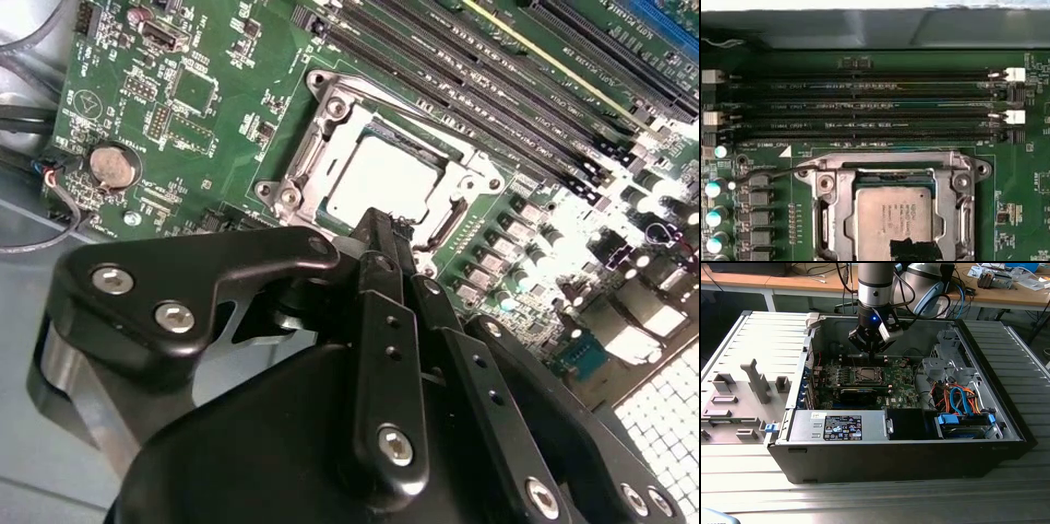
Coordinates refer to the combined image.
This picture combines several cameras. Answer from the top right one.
Question: Where along the depth axis is the cpu cover near (953, 211), counting from the camera? Reply in plain English.
Answer: 0.212 m, roughly.

Question: Depth of point (873, 161) from the viewer? Reply in plain English.
Answer: About 0.215 m.

Question: Distance of point (1004, 3) from the lens? Reply in plain English.
Answer: Depth: 0.064 m.

Question: the depth at point (708, 87)? Reply in plain English.
Answer: The camera is 0.203 m from point (708, 87).

Question: Along the viewing direction, how far away is point (828, 55)? Reply in plain English.
Answer: Roughly 0.211 m from the viewpoint.

